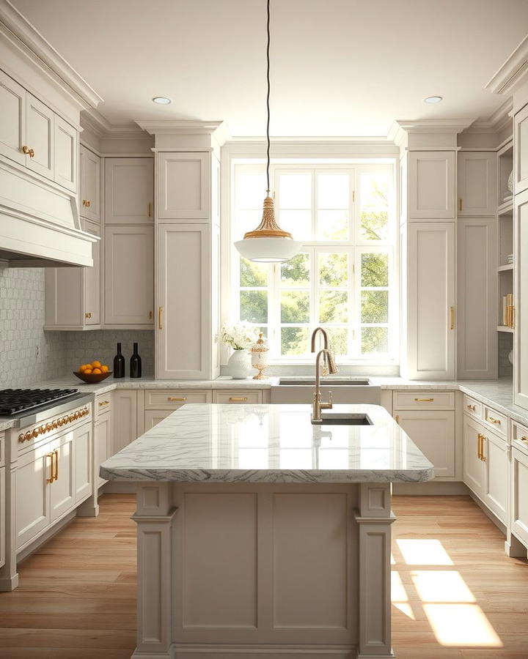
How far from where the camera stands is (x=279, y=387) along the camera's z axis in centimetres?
458

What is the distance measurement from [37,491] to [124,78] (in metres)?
2.69

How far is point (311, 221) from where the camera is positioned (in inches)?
212

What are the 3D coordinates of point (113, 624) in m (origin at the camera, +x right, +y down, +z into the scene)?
(-0.70, 1.36, 2.71)

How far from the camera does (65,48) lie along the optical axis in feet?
11.4

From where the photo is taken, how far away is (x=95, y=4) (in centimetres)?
299

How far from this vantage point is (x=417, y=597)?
2982mm

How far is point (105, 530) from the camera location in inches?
156

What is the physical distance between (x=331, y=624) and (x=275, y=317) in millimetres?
3343

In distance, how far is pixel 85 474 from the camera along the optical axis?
4.09 m

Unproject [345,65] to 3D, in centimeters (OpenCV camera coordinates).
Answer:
(51, -167, 371)

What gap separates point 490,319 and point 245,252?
120 inches

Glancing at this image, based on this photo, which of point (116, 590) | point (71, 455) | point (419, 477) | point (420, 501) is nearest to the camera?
point (419, 477)

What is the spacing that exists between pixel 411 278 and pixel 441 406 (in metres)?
1.07

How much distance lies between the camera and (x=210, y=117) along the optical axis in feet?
15.3

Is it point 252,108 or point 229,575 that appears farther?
point 252,108

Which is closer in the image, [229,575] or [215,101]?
[229,575]

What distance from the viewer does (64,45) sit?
344cm

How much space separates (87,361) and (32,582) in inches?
92.8

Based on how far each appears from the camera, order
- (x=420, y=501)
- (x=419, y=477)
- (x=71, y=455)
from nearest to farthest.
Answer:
(x=419, y=477) → (x=71, y=455) → (x=420, y=501)

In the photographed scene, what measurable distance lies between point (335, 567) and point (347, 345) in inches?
125

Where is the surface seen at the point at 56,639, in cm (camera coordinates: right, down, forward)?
(-92, 137, 260)
